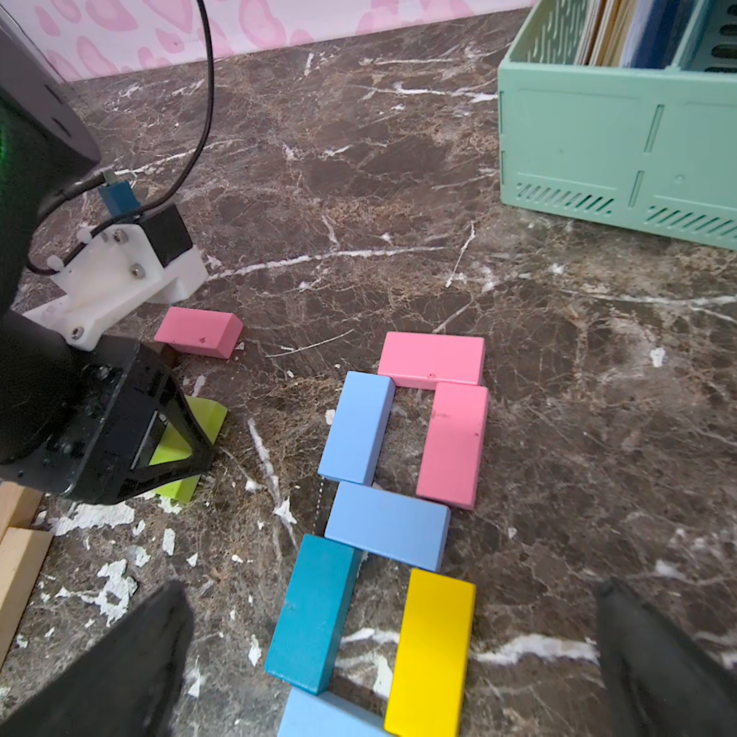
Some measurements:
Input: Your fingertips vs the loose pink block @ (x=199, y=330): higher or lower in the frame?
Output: Lower
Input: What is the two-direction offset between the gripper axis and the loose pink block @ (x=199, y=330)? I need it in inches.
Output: 5.6 in left, 0.9 in down
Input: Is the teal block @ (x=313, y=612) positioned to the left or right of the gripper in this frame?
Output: Left
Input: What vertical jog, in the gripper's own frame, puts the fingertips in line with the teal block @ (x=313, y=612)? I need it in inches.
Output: 4.0 in down
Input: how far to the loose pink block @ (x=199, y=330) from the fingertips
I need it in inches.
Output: 10.3 in
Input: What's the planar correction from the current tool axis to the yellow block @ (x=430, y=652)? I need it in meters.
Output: 0.017 m right, 0.098 m down
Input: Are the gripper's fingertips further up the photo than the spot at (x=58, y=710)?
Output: Yes
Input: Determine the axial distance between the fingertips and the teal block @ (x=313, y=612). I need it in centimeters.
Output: 6.8 cm
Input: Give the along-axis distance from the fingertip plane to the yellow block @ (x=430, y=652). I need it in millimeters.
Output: 49 mm
